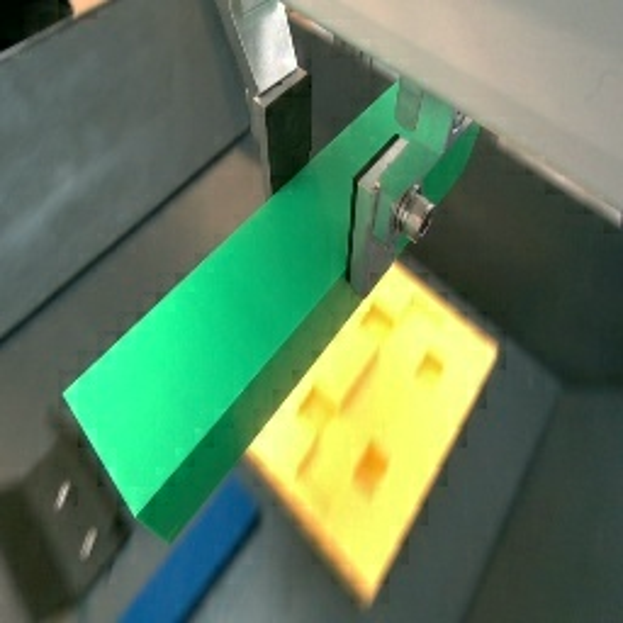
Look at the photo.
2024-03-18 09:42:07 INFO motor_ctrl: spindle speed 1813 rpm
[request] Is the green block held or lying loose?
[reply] Held in the gripper
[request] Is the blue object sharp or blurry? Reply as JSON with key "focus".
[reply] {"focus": "blurry"}
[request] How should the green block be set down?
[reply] Lower it gently, then open the jaws
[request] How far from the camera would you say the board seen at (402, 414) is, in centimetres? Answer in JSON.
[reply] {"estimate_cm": 37.0}
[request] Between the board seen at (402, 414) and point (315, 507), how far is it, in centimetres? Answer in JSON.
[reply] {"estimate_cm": 10.8}
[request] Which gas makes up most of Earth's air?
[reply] Nitrogen
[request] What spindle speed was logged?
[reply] 1813 rpm
